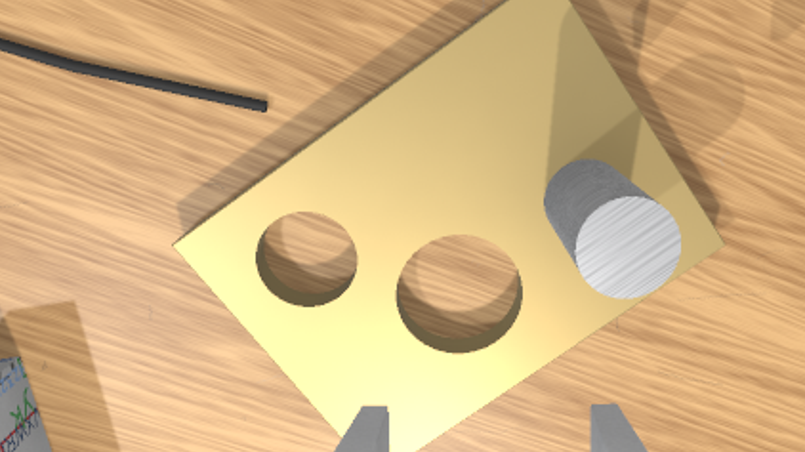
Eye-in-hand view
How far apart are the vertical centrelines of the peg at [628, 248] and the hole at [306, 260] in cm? 10.1 centimetres
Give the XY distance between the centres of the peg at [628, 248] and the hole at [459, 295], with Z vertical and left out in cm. 5.7 centimetres
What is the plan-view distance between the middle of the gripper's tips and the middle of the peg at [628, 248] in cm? 4.7 centimetres
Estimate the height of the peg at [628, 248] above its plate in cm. 5.6 centimetres
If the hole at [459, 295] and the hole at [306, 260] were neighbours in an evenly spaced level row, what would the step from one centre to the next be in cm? 5.6 centimetres
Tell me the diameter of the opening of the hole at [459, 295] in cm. 4.6 centimetres
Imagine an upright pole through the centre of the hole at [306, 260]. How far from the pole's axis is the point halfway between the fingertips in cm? 5.5 centimetres
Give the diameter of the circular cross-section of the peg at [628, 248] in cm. 3.0 centimetres
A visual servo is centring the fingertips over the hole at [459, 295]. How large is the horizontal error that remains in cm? 2.2 centimetres
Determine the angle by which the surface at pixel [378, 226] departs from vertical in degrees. 90°
